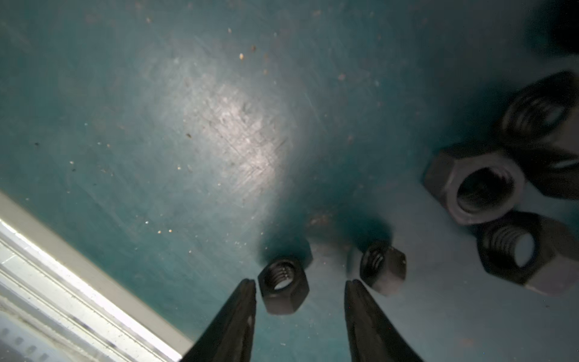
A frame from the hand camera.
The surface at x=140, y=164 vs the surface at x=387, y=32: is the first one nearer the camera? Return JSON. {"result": false}
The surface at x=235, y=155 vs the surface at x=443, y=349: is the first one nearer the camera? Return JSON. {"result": true}
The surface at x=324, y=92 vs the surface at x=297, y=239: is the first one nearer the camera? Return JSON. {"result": true}
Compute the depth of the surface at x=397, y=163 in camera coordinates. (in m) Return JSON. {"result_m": 0.080}
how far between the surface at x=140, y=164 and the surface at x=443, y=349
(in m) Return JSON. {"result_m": 0.180}
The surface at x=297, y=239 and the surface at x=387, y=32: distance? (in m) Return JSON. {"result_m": 0.084}
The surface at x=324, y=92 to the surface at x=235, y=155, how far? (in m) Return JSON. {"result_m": 0.043}
